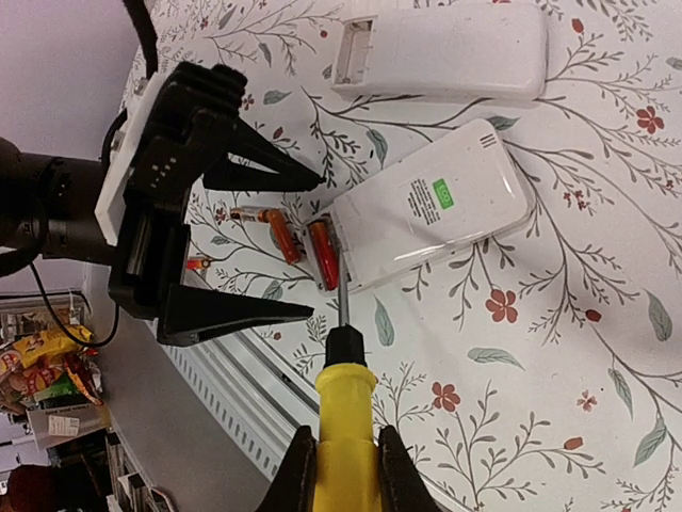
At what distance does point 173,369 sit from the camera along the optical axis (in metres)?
0.382

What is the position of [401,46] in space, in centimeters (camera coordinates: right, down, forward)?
(3.3, -11.8, 18.2)

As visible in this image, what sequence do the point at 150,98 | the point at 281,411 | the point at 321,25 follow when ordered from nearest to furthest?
the point at 150,98, the point at 321,25, the point at 281,411

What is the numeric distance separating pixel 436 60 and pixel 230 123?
0.128 metres

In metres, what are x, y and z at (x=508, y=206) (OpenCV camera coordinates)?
(0.077, -0.022, 0.156)

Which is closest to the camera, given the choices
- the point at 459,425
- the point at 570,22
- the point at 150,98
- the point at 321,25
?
the point at 150,98

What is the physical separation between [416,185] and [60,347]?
742 mm

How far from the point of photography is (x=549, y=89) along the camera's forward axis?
0.152 metres

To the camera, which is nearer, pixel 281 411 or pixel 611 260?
pixel 611 260

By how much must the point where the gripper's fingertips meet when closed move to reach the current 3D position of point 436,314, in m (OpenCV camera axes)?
(0.051, -0.019, 0.104)

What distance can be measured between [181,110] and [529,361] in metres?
0.187

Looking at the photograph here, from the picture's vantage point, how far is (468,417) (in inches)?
7.27

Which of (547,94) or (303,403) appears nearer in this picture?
(547,94)

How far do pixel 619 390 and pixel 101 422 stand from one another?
849 mm

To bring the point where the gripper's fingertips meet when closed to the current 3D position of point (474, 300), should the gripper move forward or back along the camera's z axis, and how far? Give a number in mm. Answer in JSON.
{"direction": "forward", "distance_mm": 90}

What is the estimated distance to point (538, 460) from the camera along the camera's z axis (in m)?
0.159

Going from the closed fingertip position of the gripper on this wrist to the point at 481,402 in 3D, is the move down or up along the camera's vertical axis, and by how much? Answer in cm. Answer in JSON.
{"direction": "down", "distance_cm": 3.0}

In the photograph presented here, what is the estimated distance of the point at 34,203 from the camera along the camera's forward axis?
0.135 meters

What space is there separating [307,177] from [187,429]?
0.346m

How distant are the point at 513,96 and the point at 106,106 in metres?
0.653

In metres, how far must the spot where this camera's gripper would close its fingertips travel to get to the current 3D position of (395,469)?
0.027

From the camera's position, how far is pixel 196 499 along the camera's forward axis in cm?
38.7

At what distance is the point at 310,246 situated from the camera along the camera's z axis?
0.249 metres

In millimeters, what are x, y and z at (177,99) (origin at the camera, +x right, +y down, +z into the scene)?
(-47, -44, 91)

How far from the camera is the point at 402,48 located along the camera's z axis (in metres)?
0.182

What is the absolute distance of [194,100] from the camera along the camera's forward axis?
0.304ft
